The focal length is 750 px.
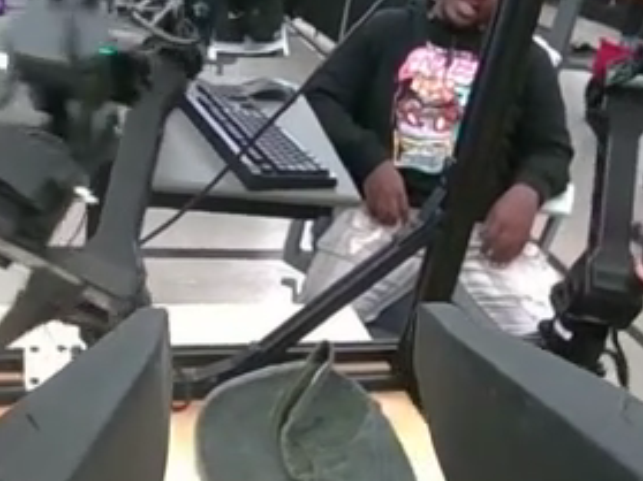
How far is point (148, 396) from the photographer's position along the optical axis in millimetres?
85

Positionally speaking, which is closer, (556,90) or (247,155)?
(247,155)

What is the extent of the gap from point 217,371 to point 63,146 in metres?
0.460

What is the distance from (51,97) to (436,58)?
143.1cm

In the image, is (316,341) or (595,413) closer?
(595,413)

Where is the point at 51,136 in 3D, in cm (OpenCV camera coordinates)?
(-15.9, -6.1, 42.1)

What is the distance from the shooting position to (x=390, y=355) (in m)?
0.950

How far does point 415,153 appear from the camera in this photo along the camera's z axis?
174.7 cm

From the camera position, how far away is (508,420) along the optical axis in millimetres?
82

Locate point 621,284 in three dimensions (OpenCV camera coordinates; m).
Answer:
(0.344, 0.049, 0.930)

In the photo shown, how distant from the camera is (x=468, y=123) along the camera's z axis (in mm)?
779

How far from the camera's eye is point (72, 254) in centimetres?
44.2

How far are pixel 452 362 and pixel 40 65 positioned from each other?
0.397 meters

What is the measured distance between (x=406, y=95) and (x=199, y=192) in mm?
749

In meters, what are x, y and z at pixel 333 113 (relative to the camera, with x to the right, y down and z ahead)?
(0.022, -0.302, 1.782)

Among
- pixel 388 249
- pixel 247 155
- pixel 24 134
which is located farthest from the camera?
pixel 247 155

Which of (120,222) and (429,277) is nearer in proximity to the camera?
(120,222)

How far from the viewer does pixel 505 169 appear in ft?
5.869

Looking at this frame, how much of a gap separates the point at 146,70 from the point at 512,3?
1.220ft

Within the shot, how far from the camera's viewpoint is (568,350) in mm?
1009

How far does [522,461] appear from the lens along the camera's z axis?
8.0 cm

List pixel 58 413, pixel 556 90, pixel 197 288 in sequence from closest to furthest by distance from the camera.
pixel 58 413, pixel 556 90, pixel 197 288
